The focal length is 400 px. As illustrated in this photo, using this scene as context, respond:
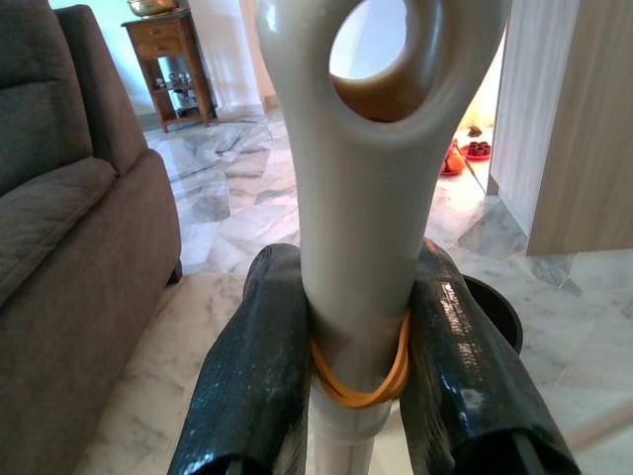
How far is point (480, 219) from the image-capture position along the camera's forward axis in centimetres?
147.1

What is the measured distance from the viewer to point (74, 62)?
0.959 m

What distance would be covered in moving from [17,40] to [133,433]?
0.903 m

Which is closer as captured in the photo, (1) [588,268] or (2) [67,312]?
(2) [67,312]

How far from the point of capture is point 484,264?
1268mm

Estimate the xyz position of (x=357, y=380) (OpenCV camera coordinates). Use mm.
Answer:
(7, 28, 78)

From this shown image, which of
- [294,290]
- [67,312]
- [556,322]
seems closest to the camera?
[294,290]

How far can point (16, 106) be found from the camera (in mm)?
872

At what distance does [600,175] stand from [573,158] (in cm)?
10.2

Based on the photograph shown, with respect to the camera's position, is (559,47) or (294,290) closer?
(294,290)

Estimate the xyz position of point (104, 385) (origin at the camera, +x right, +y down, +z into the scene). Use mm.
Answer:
(-485, 338, 902)

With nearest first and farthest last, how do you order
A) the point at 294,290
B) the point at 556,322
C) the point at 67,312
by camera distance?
the point at 294,290
the point at 67,312
the point at 556,322

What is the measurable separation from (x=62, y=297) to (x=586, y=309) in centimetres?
126.2

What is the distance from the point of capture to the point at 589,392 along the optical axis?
88.6cm

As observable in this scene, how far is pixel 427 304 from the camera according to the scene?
0.073 m

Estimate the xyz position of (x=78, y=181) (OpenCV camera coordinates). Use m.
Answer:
(-0.538, -0.118, 0.897)

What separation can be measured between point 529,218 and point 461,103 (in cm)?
132.1

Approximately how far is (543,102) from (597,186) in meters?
0.277

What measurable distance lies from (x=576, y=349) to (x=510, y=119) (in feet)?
2.494

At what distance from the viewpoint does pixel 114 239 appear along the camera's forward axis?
0.949 metres

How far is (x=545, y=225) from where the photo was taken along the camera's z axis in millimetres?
1201

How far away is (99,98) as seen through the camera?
0.999 metres

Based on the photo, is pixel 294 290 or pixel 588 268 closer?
pixel 294 290
